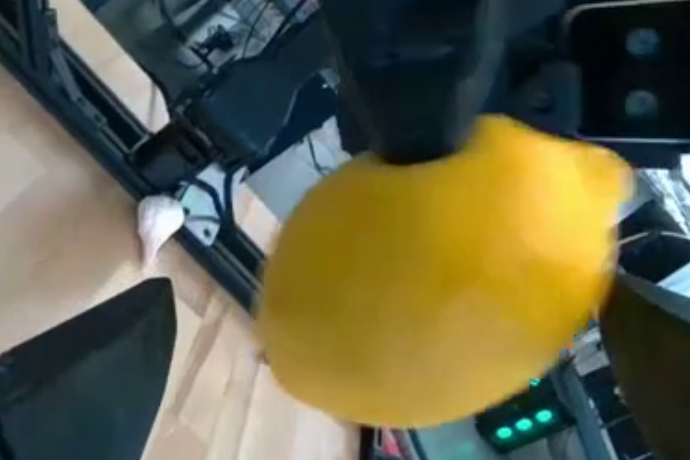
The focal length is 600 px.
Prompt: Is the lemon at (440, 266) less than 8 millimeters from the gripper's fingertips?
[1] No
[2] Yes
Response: [1]

